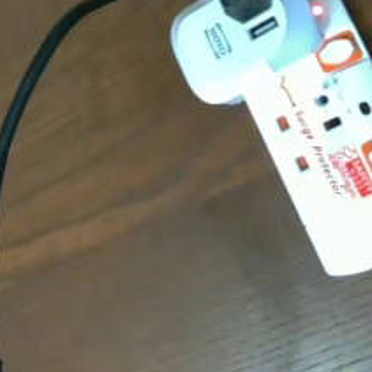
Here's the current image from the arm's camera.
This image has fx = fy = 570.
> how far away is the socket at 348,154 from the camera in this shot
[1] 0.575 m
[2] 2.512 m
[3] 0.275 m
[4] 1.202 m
3
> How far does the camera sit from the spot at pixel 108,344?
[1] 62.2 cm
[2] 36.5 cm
2
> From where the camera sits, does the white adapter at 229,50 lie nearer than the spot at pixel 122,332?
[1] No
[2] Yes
2
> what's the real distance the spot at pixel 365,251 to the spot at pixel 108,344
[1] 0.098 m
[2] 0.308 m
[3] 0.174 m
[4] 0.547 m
3
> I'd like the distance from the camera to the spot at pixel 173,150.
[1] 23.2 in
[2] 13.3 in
2
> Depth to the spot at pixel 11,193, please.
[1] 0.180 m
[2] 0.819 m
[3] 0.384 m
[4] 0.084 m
3
